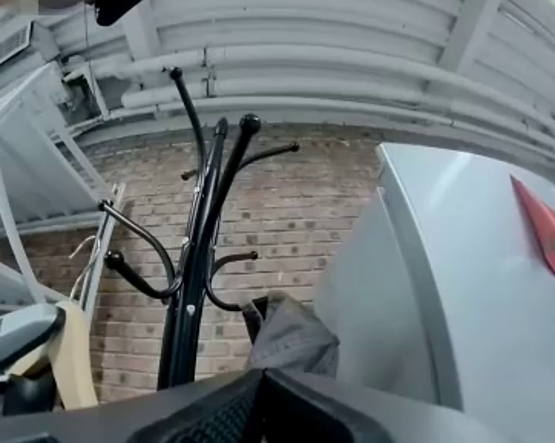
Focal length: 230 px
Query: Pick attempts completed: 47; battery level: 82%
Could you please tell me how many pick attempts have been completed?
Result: 47 pick attempts
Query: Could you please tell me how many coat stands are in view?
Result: There is one coat stand in view.
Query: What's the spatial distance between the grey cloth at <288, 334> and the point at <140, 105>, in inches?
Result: about 55.0 inches
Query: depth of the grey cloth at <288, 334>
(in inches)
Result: about 9.2 inches
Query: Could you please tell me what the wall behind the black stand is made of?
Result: The wall behind the stand is made of brick.
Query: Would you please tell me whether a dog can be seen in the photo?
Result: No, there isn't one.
